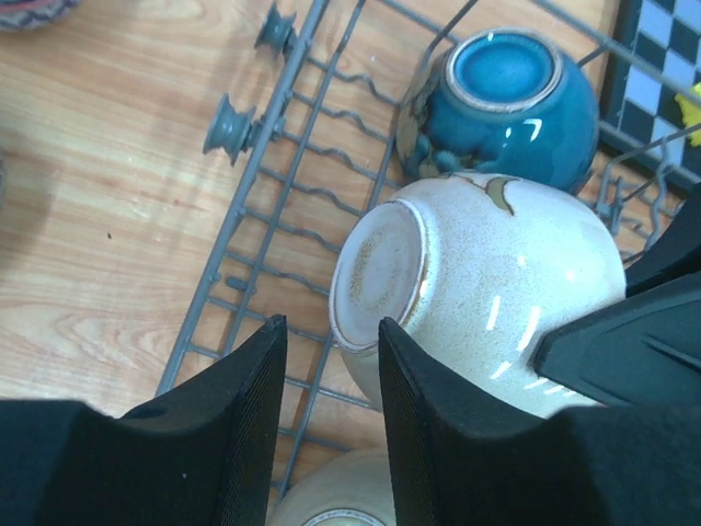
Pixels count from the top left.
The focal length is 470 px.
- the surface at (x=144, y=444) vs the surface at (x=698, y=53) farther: surface at (x=698, y=53)
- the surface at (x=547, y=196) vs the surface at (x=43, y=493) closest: surface at (x=43, y=493)
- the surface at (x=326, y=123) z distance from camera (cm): 32
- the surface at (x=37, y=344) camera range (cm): 24
